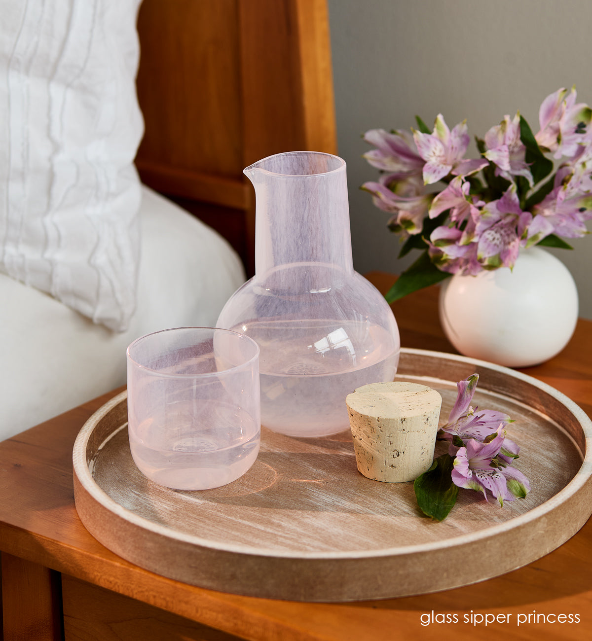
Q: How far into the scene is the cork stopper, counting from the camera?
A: 644 mm
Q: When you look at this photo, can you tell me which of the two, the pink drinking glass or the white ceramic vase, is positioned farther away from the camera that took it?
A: The white ceramic vase
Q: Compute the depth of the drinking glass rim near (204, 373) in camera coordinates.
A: 644 mm
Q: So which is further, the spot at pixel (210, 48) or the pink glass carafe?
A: The spot at pixel (210, 48)
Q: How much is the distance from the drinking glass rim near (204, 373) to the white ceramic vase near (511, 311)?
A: 302 mm
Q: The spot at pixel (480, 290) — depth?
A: 857 mm
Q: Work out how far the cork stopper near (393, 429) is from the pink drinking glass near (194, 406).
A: 118 mm
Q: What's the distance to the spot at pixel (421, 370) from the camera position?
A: 830 mm
